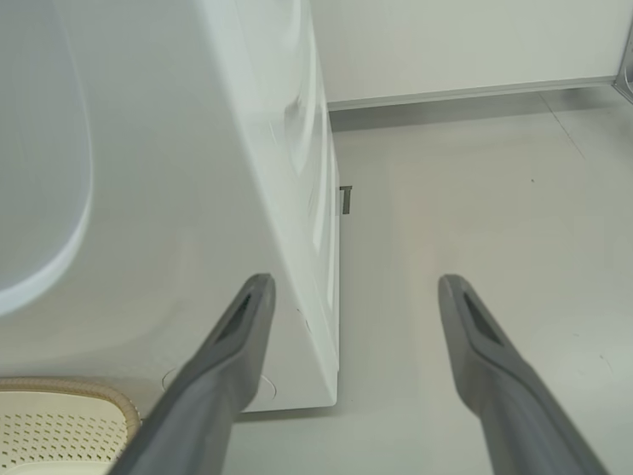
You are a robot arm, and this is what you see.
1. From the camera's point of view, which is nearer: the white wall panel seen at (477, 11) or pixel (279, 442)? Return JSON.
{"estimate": "pixel (279, 442)"}
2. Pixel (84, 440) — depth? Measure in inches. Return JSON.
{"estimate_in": 16.0}
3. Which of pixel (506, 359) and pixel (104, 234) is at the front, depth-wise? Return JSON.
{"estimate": "pixel (506, 359)"}
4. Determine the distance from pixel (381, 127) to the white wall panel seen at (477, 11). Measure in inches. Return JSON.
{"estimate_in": 11.1}
